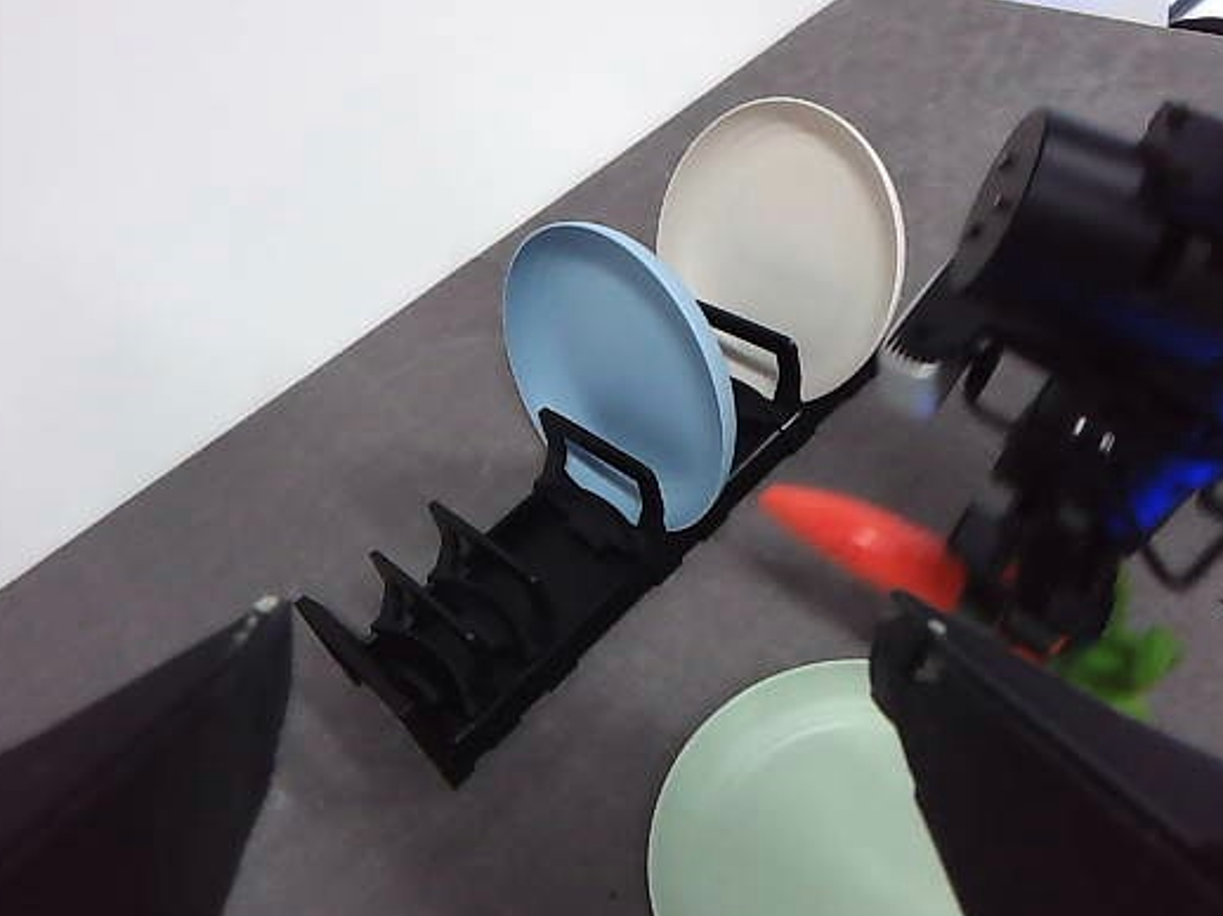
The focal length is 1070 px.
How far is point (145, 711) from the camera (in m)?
0.10
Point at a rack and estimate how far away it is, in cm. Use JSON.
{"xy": [471, 643], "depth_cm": 64.4}
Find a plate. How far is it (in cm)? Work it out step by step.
Location: (782, 223)
Endpoints: (726, 307), (875, 152)
Apparent span = sqrt((875 - 726)^2 + (307 - 152)^2) = 215 px
True span ≈ 14.9 cm
Depth = focal length * true span / apparent span = 1070 * 14.9 / 215 = 74.2 cm
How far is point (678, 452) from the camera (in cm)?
64.0
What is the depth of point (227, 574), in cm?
77.4
